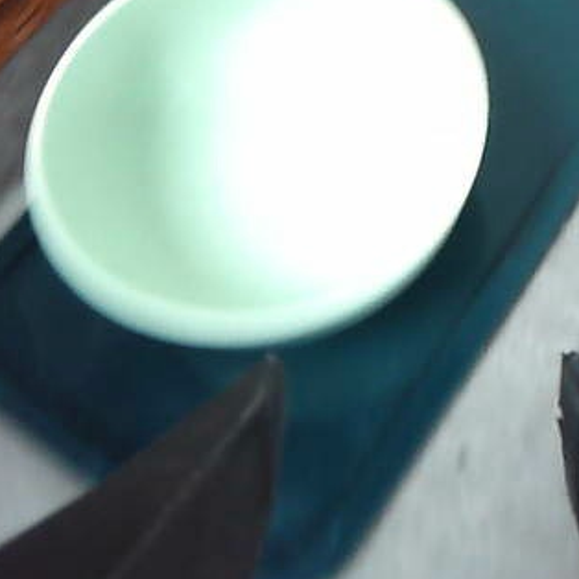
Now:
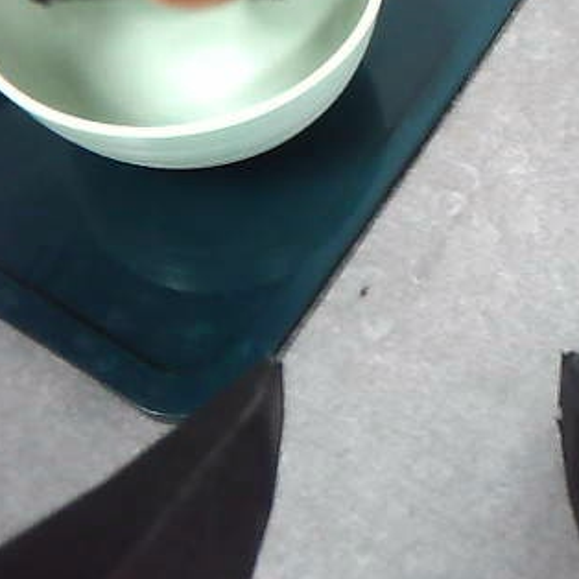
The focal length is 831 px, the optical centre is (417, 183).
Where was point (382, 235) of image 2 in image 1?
[482, 395]
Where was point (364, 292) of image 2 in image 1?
[461, 464]
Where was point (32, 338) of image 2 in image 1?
hidden
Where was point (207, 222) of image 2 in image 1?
[294, 377]
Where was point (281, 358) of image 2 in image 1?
[372, 542]
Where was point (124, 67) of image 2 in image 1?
[207, 199]
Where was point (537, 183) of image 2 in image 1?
out of view
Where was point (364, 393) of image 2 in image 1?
out of view
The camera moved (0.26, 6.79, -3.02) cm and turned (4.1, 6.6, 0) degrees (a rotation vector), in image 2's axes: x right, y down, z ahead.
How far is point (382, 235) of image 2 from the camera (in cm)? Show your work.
Same point in image 1: (482, 395)
Lens distortion: small
Without the rotation = (482, 395) rotated by (-4.1, -6.6, 0) degrees = (386, 459)
Parallax in y = 459 - 235 = 224 px
Pixels from centre = 459 - 183 = 276 px
Depth = (focal length * move down - pixels from centre * move ahead) / parallax = (831 * 6.79 - 276 * (-3.02)) / 224 = (5642.49 - (-833.52)) / 224 = 6476.01 / 224 = 28.9 cm
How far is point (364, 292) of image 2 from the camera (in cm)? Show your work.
Same point in image 1: (461, 464)
Lens distortion: small
Without the rotation = (461, 464) rotated by (-4.1, -6.6, 0) degrees = (365, 532)
Parallax in y = 532 - 292 = 240 px
Pixels from centre = 532 - 183 = 349 px
Depth = (focal length * move down - pixels from centre * move ahead) / parallax = (831 * 6.79 - 349 * (-3.02)) / 240 = (5642.49 - (-1053.98)) / 240 = 6696.47 / 240 = 27.9 cm
